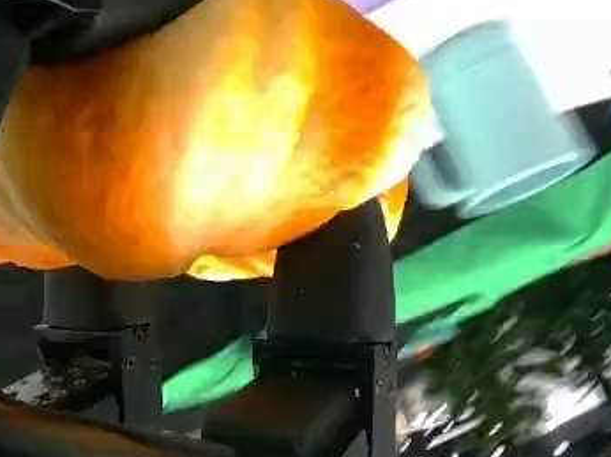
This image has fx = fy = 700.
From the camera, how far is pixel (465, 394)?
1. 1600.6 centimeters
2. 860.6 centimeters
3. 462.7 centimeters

3

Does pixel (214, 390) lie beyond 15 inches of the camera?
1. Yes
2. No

1

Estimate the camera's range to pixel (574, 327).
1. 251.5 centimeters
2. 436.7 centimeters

2

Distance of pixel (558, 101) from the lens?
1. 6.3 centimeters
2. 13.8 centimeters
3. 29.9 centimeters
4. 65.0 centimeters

4

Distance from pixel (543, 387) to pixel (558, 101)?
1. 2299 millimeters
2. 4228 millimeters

2

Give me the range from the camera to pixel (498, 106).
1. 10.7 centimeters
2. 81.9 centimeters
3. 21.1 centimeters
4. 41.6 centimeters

4

